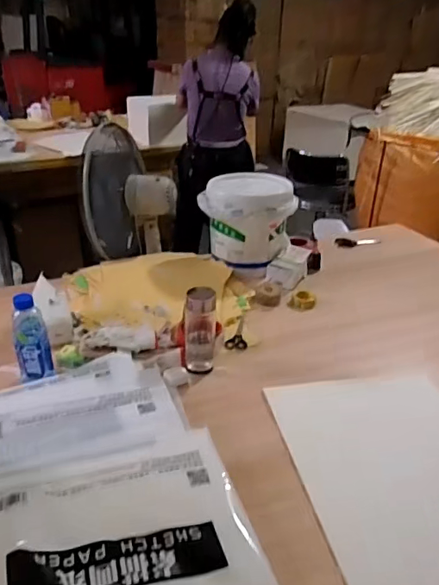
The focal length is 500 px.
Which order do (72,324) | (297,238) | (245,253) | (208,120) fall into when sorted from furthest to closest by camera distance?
(208,120) > (297,238) > (245,253) > (72,324)

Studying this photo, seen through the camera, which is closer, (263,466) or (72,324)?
(263,466)

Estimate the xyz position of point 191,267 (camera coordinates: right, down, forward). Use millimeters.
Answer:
(-83, -72, 1490)

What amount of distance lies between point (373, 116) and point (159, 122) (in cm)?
109.0

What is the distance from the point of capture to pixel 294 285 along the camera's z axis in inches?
56.86

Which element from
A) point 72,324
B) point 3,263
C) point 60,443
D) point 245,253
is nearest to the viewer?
point 60,443

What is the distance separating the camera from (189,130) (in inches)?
101.83

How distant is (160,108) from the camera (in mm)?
2732

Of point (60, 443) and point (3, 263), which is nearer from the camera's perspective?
point (60, 443)

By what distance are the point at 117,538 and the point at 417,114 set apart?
7.538ft

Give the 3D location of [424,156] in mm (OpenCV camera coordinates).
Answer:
(863, -570, 2235)

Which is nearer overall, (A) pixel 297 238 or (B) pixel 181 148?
(A) pixel 297 238

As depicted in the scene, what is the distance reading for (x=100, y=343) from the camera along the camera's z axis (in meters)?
1.083

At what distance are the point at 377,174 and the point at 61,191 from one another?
147.5 cm

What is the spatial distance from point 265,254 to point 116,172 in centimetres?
51.8

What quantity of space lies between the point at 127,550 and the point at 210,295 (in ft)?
1.727

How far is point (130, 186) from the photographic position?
1.535m

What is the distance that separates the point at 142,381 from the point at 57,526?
350 mm

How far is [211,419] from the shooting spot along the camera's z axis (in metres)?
0.948

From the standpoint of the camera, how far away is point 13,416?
0.855 metres

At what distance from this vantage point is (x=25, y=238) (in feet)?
8.364

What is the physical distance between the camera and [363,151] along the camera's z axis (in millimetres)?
2494

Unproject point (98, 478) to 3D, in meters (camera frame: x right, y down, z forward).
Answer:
(-0.181, 0.279, 0.728)
